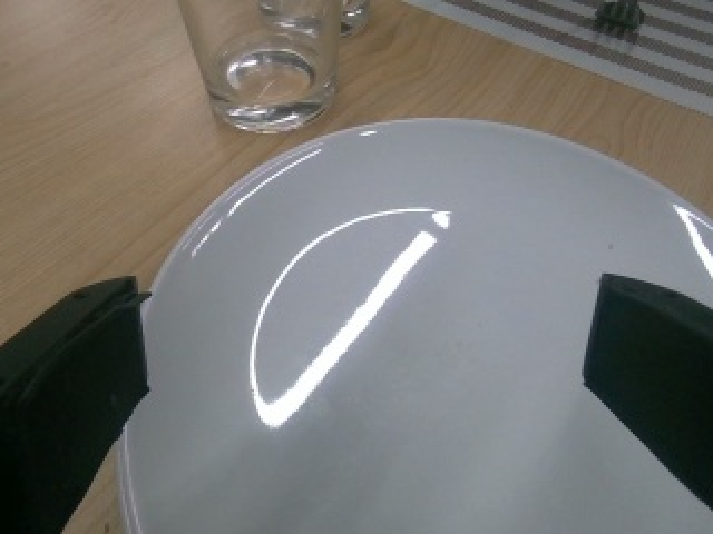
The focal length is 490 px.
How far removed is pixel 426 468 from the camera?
14.3 cm

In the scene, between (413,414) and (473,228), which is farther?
(473,228)

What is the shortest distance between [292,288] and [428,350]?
51 millimetres

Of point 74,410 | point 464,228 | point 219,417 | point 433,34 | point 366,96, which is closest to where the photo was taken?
point 74,410

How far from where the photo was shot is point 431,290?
0.572 feet

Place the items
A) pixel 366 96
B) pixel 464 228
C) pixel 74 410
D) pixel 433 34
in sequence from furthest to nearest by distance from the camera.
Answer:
pixel 433 34 → pixel 366 96 → pixel 464 228 → pixel 74 410

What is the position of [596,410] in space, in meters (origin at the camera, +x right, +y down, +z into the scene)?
(0.073, 0.044, 0.155)

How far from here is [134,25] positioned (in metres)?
0.27

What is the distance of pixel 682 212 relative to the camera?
178 mm

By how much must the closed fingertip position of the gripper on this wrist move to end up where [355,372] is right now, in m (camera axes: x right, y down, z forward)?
(0.000, 0.027, 0.042)

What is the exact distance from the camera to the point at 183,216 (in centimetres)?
19.7

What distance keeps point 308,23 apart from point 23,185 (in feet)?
0.47

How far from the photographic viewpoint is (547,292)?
0.575 feet

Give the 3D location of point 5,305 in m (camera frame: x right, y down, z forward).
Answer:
(-0.132, 0.015, 0.170)

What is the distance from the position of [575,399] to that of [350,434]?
0.07 m

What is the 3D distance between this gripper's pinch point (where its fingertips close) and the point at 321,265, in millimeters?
63

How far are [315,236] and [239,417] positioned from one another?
71 mm

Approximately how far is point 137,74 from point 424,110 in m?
0.15

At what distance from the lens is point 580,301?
0.17m

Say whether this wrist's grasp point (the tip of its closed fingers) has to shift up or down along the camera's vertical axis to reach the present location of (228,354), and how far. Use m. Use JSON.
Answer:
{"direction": "down", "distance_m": 0.021}

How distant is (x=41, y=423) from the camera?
0.06 meters

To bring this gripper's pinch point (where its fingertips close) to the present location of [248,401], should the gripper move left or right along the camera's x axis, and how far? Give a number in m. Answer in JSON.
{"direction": "left", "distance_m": 0.033}

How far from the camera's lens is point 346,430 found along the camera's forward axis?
14.6cm

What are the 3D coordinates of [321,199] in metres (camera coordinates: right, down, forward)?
(-0.014, -0.026, 0.185)

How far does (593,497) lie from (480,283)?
7.2 cm

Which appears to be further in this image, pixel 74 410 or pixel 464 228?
pixel 464 228
